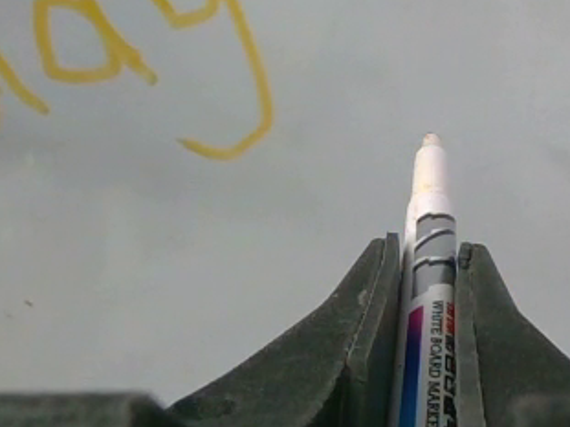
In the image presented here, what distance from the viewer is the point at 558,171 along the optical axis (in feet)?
0.780

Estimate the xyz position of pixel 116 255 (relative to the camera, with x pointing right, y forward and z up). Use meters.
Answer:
(-0.050, 0.265, -0.013)

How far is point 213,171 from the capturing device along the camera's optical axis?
24.5 cm

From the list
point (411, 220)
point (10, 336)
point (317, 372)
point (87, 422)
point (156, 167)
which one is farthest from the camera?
point (10, 336)

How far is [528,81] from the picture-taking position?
0.723 ft

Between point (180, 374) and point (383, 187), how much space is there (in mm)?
104

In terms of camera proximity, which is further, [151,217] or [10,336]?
[10,336]

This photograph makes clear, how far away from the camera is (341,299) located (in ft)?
0.375

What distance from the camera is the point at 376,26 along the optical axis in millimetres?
214

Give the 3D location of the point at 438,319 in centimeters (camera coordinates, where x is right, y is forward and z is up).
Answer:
(2.4, 12.4, -1.7)

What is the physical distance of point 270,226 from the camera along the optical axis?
256mm

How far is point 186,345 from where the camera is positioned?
0.288 m

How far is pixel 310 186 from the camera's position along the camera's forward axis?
0.246m

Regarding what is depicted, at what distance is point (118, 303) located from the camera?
0.277 metres

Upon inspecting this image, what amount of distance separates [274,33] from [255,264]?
8.0 cm

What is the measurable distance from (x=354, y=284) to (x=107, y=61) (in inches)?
5.09

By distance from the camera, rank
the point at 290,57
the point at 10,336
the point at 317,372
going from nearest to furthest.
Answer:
the point at 317,372 < the point at 290,57 < the point at 10,336

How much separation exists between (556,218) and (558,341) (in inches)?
2.23

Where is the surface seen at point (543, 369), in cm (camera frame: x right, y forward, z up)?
(2.8, 8.5, -1.7)

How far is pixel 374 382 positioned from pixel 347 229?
0.157 m

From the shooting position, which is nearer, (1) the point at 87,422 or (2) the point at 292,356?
(1) the point at 87,422

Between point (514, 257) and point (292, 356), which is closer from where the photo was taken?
point (292, 356)

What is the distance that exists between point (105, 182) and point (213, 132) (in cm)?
3.6
